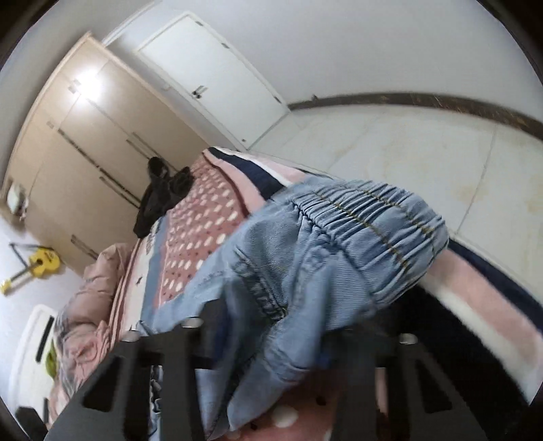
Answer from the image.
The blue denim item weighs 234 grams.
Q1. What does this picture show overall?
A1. A tilted view of a room shows a crumpled blue denim item above a bed with patterned, striped bedding, with dark gripper fingers in the foreground and cabinets and a white door behind.

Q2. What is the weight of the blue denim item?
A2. The blue denim item weighs 234 grams.

Q3. the depth at the point located at 373,217 (centimetres)? Round it. Format: JSON
A3. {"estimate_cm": 9}

Q4. Give me the depth of pixel 296,133. Report lengths in centimetres. Round it. Format: JSON
A4. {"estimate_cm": 175}

Q5. distance from camera to pixel 367,237 (centimetres)? Round it. Format: JSON
A5. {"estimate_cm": 9}

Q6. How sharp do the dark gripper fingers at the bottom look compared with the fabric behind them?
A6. The gripper fingers are blurry and out of focus, while the fabric looks sharper.

Q7. Along the viewing direction, how far away is pixel 229,68 (centimetres)? Round it. Format: JSON
A7. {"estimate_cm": 189}

